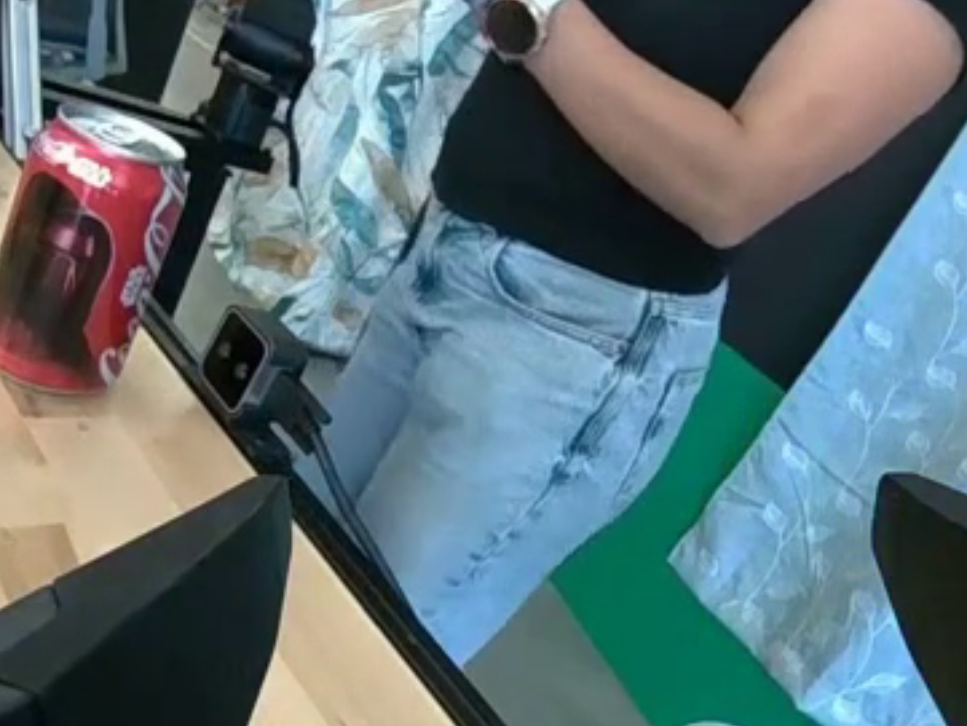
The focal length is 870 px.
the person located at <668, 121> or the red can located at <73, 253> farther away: the person
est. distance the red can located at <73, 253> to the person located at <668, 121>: 35 cm
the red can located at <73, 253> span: 13 cm
